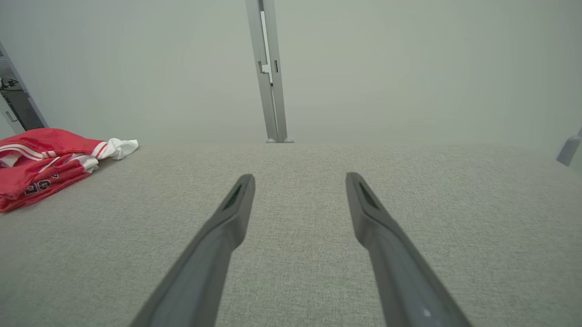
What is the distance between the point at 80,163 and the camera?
40.8cm

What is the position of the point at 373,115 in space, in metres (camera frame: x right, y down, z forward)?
(0.269, -0.155, 0.735)

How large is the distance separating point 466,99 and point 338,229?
68.9cm

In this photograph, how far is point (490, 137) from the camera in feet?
2.333

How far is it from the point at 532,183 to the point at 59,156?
2.520 feet

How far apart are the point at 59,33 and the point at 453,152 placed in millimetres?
1237

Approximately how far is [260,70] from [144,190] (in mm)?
516

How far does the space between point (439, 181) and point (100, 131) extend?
120.1 cm

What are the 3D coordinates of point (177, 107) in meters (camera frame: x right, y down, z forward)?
(-0.419, -0.206, 0.826)

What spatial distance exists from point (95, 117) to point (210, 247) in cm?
115.7

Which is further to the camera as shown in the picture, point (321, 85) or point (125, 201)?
point (321, 85)

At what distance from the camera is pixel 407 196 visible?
290 millimetres

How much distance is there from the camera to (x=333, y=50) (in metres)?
0.657

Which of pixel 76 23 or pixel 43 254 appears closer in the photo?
pixel 43 254

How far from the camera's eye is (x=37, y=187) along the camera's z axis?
0.362m

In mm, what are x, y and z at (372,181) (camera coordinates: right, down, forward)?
(116, 26, 322)

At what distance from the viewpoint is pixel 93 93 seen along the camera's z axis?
0.845m

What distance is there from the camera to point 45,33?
2.452 feet

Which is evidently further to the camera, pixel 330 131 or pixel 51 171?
pixel 330 131

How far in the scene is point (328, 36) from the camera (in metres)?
0.641

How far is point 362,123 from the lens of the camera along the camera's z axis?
753mm

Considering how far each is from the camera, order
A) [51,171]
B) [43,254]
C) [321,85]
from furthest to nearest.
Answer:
[321,85] → [51,171] → [43,254]

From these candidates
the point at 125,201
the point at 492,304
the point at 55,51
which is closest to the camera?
the point at 492,304
